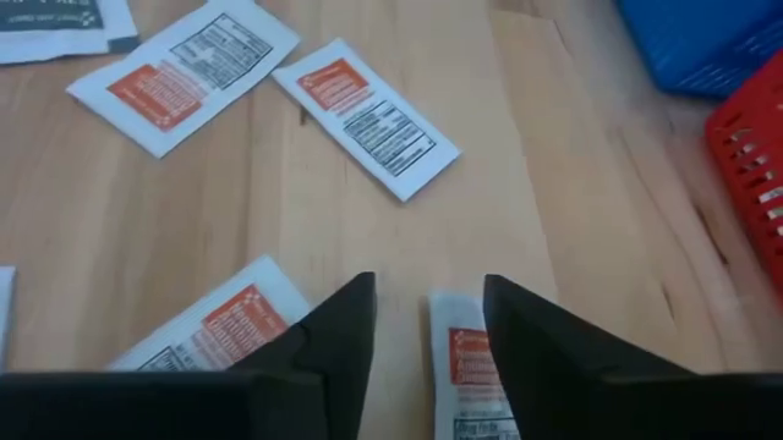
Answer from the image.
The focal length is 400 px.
Which side edge, right or left, would the blue bin at column 707, row 40 leave the frame through if it took the shortest horizontal path out?
[A] left
[B] right
Answer:
B
If someone blew on the blue bin at column 707, row 40 from the side facing away from the middle of the photo, which way would it drift in the image, right or left?
[A] right
[B] left
Answer:
B
